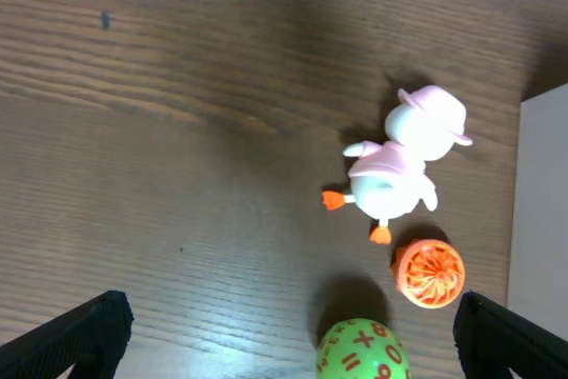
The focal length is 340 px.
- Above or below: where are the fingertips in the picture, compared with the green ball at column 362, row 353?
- above
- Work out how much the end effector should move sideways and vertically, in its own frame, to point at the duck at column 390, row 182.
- right 2.8 inches, down 1.0 inches
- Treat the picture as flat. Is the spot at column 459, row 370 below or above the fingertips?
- below
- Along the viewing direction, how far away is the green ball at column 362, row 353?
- 8.6 inches
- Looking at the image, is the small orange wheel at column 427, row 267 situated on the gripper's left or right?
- right
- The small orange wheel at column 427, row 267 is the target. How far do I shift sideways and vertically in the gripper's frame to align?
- right 4.2 inches, down 3.7 inches
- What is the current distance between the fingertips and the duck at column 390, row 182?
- 6.4 inches
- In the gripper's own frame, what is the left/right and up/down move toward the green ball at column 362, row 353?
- right 2.0 inches, down 4.7 inches
